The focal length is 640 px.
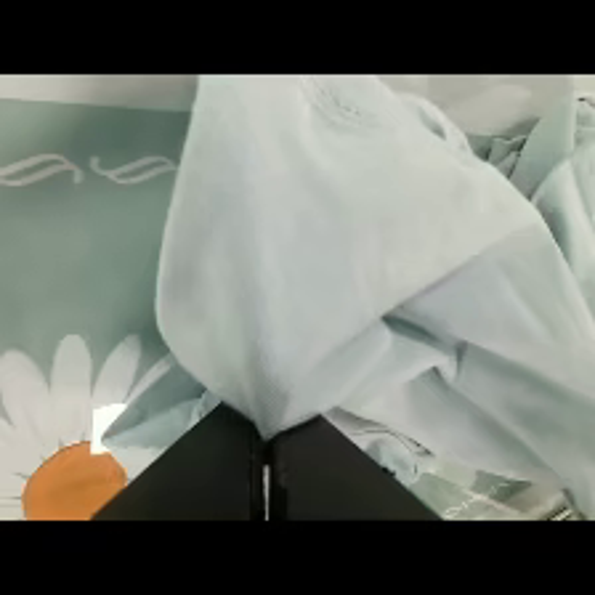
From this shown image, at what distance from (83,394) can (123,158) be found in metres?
0.08

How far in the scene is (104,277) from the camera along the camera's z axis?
0.21m

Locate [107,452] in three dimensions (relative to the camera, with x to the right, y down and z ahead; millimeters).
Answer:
(-62, 53, 231)

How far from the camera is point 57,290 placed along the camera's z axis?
0.20 metres

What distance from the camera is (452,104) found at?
0.29m

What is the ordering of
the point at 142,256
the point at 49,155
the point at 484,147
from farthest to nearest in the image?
the point at 484,147
the point at 142,256
the point at 49,155

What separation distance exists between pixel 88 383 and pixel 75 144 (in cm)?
8.0

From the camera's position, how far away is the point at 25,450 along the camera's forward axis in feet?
0.69

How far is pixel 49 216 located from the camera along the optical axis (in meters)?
0.19

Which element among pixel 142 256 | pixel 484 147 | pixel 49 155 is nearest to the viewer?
pixel 49 155

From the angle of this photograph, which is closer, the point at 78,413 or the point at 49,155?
the point at 49,155

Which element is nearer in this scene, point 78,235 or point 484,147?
point 78,235

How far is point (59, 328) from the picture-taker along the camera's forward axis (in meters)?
0.20

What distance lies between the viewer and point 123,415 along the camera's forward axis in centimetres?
22.9

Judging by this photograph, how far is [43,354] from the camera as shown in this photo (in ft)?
0.67

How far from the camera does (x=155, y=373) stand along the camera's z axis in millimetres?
235

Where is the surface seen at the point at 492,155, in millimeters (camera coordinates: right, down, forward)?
(108, -77, 321)

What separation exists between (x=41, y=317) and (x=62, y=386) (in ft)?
0.09

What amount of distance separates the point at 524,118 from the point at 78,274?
0.811 feet

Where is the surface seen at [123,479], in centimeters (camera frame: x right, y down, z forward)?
(-5.8, 6.5, 24.0)

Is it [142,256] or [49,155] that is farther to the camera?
[142,256]

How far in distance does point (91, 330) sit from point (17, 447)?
0.04 metres

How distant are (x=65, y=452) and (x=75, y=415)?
1.4 centimetres
